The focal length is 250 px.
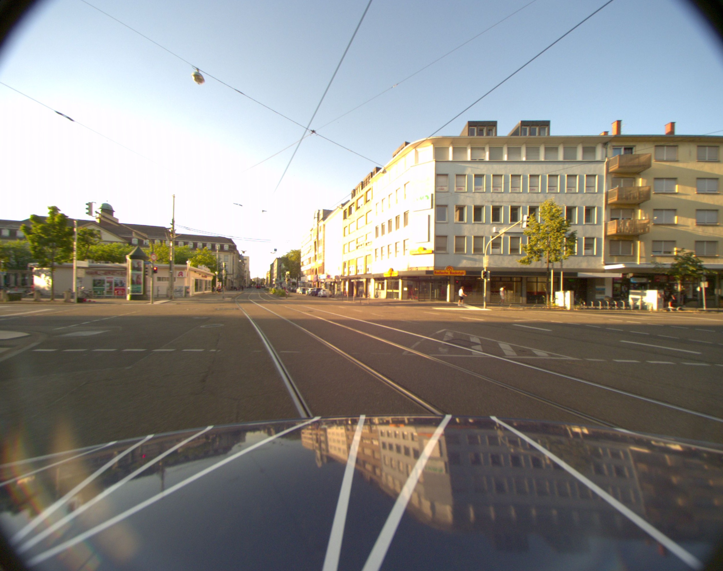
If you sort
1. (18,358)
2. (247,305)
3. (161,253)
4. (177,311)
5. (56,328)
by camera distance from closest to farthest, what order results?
(18,358) → (56,328) → (177,311) → (247,305) → (161,253)

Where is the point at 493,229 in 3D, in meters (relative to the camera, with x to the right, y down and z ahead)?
(12.82, -5.80, 25.04)

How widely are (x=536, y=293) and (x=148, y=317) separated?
33.8 metres

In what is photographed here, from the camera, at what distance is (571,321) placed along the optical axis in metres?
13.2

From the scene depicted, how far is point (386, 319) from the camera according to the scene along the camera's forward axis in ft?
42.2

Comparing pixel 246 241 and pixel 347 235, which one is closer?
pixel 246 241

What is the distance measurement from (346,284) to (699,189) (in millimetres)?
43341

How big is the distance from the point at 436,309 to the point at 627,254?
2099 cm

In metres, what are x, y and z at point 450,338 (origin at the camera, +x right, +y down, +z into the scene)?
(2.86, 1.63, 8.29)

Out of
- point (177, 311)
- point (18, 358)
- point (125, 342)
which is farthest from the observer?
point (177, 311)

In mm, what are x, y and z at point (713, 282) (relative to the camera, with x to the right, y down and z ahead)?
(34112, -542, 24719)

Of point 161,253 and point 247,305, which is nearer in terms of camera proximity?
point 247,305

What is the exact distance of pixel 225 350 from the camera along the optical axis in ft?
21.6

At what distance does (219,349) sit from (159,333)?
12.9 feet

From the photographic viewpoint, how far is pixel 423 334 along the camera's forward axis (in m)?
9.04

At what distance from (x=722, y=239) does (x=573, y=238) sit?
18.7 m

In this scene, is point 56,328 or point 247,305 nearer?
point 56,328

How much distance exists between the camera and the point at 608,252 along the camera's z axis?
24832mm

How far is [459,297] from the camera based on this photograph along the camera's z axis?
2241cm

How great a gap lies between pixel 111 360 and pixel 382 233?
29.6 meters

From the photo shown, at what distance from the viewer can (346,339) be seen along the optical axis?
26.2ft

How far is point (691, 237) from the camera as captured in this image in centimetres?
2466

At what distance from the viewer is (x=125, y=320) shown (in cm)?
1198
